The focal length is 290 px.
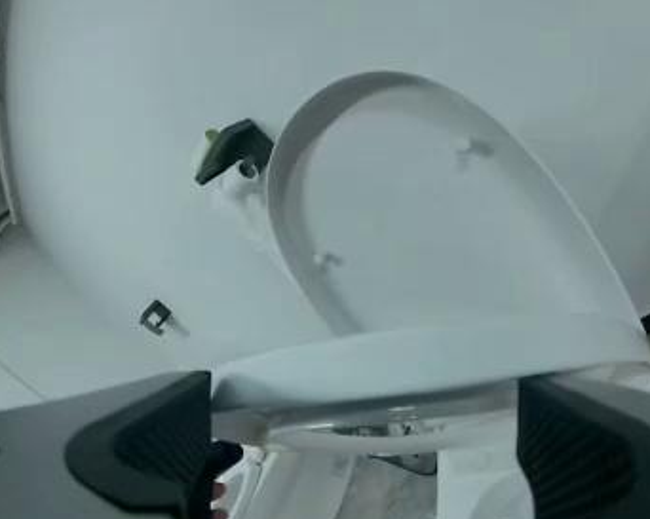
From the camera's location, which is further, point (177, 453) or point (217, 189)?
point (217, 189)

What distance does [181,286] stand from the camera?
1.157 metres

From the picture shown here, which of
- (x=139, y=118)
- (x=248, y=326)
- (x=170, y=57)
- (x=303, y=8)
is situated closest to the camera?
(x=303, y=8)

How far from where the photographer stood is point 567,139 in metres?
0.372

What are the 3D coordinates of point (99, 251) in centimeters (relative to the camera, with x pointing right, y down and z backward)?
(-120.1, -2.2, -134.2)

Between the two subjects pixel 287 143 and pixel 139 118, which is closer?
pixel 287 143

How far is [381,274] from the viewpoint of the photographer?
1.348ft

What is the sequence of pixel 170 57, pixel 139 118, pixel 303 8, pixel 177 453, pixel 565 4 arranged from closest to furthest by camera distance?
pixel 177 453 < pixel 565 4 < pixel 303 8 < pixel 170 57 < pixel 139 118

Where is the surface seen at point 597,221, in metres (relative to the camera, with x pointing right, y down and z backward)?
(0.542, -0.067, -0.423)

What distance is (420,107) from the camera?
28.6 centimetres

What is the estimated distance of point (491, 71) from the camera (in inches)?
14.32

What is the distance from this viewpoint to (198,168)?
0.603m

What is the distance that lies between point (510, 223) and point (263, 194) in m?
0.525

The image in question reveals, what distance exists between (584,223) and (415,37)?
38.7 cm

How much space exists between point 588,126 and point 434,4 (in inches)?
13.23

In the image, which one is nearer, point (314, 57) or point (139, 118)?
point (314, 57)

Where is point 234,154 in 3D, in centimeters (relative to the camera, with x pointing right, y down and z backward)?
(-19.6, -22.1, -58.2)

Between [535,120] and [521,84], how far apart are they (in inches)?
2.65

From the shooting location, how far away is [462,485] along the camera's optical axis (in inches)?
13.94

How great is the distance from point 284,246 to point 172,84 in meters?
0.551

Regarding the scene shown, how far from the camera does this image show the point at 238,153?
22.82 inches

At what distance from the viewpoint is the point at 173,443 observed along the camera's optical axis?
65mm

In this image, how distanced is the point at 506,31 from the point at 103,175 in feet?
4.251
